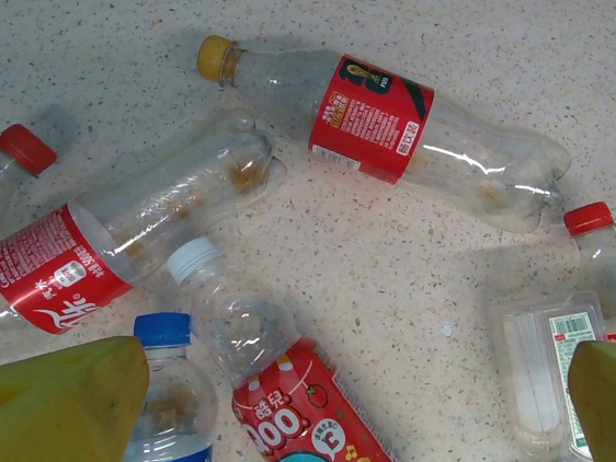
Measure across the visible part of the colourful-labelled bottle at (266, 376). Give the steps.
Physical span ~ 5.3 cm
Endpoints: (232, 401), (315, 342)
Apparent span = sqrt((315 - 232)**2 + (401 - 342)**2) = 102 px
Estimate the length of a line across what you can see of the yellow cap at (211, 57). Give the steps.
Physical span ~ 2.8 cm
Endpoints: (205, 77), (218, 36)
Apparent span = sqrt((218 - 205)**2 + (77 - 36)**2) = 43 px
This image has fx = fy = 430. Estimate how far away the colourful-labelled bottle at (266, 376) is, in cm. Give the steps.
Depth = focal length * physical span / apparent span = 430 * 5.3 / 102 = 22.3 cm
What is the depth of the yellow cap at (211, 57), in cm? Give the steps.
Depth = focal length * physical span / apparent span = 430 * 2.8 / 43 = 28.0 cm
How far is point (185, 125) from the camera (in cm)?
31.2
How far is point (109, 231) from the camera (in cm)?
23.1
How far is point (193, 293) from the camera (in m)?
0.248
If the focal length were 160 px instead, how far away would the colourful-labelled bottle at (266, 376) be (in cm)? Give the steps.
Depth = focal length * physical span / apparent span = 160 * 5.3 / 102 = 8.3 cm
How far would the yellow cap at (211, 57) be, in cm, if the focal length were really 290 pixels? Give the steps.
Depth = focal length * physical span / apparent span = 290 * 2.8 / 43 = 18.9 cm
